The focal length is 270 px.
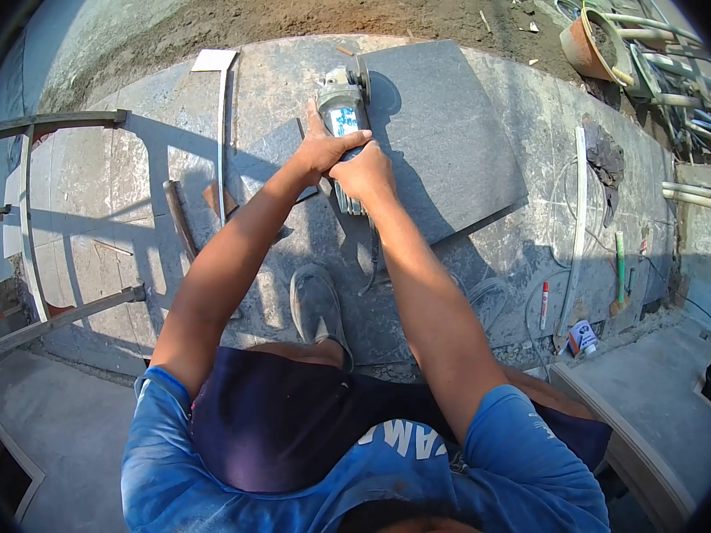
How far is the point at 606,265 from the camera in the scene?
0.653 metres

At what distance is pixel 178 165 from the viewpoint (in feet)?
1.644

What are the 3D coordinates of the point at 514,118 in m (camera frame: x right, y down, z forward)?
(0.407, -0.380, 0.537)

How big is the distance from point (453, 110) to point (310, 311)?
19.53 inches

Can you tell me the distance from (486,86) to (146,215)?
894 mm

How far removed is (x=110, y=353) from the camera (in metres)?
0.590

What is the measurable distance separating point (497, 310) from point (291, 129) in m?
0.614

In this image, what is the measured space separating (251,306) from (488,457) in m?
0.551

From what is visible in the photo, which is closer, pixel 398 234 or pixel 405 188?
pixel 398 234

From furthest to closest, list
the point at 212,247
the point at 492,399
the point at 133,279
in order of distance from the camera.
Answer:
the point at 133,279, the point at 212,247, the point at 492,399

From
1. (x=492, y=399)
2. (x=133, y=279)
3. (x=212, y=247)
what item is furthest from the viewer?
(x=133, y=279)

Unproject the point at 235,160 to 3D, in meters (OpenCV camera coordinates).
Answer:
(-0.255, -0.228, 0.514)

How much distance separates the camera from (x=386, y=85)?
16.89 inches

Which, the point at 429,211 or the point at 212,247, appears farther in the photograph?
the point at 429,211

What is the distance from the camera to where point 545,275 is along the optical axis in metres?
0.634

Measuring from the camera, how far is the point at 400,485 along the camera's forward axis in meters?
0.174

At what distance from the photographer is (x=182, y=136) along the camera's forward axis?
484 millimetres

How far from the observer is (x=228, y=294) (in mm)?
298

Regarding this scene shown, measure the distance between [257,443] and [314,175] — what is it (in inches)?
13.03

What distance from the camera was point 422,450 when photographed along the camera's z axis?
22.9 cm

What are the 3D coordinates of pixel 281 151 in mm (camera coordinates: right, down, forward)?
(-150, -235, 509)

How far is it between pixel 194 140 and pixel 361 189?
0.440m

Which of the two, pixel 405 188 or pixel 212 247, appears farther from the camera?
pixel 405 188
